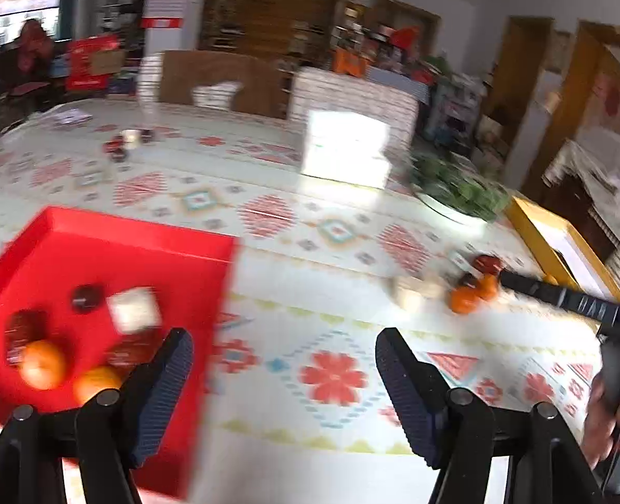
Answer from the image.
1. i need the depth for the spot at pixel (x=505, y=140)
291.6cm.
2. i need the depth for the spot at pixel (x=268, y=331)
26.9cm.
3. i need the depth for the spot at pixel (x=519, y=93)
264.2cm.
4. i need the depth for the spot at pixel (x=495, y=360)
29.2cm.
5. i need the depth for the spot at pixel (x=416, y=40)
255.6cm.
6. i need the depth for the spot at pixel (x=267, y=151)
56.6cm.
